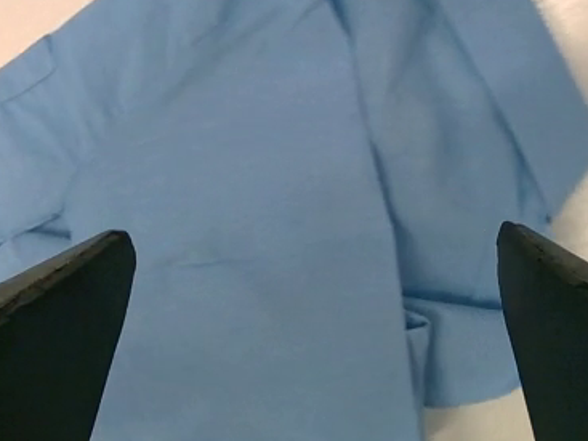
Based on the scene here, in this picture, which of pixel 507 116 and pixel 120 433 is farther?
pixel 120 433

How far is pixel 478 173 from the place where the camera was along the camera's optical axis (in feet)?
0.99

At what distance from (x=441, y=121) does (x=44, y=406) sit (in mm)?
238

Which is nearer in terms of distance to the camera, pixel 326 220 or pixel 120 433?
pixel 326 220

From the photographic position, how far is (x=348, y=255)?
1.091 ft

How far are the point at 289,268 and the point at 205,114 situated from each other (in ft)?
0.31

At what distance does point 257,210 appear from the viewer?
1.129 feet

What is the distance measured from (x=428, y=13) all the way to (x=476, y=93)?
0.150 ft

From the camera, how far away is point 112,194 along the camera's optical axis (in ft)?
1.20

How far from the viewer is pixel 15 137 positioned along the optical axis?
386 millimetres

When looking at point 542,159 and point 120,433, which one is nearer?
point 542,159

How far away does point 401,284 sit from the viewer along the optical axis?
32.5 cm

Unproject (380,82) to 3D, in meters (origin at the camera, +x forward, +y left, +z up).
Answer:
(0.308, -0.043, 0.068)

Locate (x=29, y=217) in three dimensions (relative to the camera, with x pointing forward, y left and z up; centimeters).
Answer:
(39.0, 15.8, 0.3)

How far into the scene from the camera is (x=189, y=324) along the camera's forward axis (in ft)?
1.22

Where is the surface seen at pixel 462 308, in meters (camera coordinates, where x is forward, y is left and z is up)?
(0.317, -0.084, -0.044)

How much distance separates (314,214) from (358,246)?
1.10 inches

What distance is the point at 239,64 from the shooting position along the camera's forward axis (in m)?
0.33

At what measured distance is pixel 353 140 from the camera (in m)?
0.32

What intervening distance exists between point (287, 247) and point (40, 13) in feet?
0.66

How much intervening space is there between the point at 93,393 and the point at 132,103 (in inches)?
9.82
